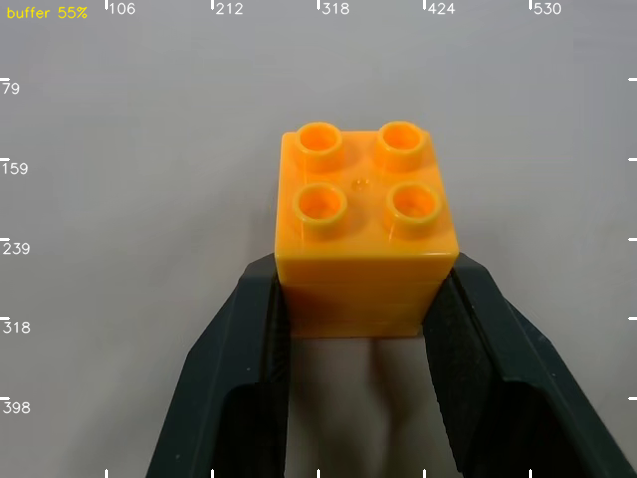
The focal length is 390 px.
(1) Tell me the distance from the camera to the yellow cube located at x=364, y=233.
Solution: Roughly 0.073 meters
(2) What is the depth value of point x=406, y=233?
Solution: Roughly 0.070 meters
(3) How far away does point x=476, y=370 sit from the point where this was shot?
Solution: Roughly 0.062 meters
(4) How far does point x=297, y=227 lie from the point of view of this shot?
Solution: Roughly 0.074 meters
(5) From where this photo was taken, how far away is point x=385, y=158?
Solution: Roughly 0.079 meters
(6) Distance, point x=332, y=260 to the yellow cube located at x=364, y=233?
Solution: Roughly 0.008 meters
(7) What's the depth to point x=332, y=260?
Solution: Roughly 0.070 meters
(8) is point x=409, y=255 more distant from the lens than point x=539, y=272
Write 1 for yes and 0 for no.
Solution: 0
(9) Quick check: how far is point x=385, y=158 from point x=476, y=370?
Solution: Roughly 0.042 meters
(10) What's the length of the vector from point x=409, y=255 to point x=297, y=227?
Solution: Roughly 0.021 meters
